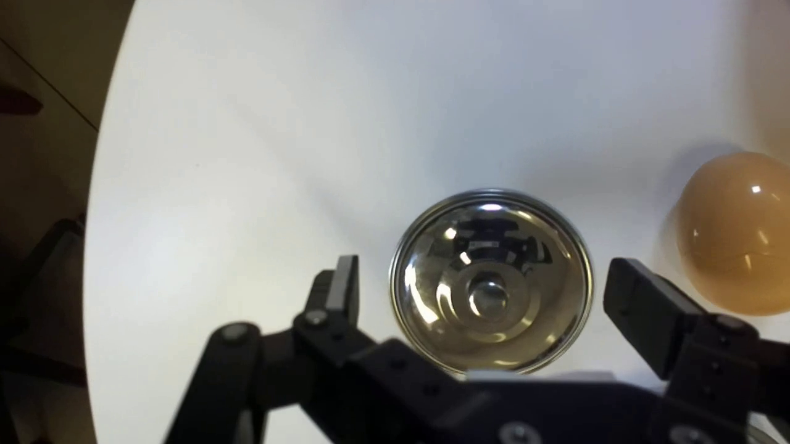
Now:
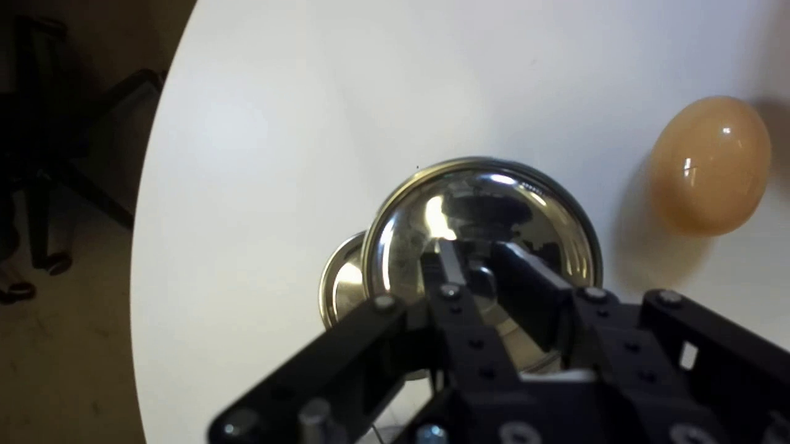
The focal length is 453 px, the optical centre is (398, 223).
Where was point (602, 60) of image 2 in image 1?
[573, 133]
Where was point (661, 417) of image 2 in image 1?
on the gripper
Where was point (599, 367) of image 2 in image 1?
on the gripper
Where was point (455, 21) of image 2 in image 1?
[397, 140]
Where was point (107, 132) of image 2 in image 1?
[40, 297]
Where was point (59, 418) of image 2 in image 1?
out of view
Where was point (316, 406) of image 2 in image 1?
on the gripper
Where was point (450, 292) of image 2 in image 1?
on the gripper
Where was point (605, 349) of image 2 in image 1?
on the gripper
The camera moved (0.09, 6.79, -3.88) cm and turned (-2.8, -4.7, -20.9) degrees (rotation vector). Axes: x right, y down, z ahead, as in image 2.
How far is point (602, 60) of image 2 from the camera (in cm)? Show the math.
Same point in image 1: (573, 133)
Lens distortion: small
Without the rotation = (573, 133) rotated by (2.8, 4.7, 20.9) degrees = (644, 185)
Parallax in y = 185 − 60 = 125 px
Pixels from centre = 185 − 223 = -38 px
Depth = (focal length × move down − pixels from centre × move ahead) ÷ parallax = (453 × 6.79 − (-38) × (-3.88)) ÷ 125 = (3075.87 − 147.44) ÷ 125 = 2928.43 ÷ 125 = 23.4 cm
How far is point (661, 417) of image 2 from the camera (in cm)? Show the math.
Same point in image 1: it moves with the camera, so can't triangulate
Depth ≈ 7.7 cm
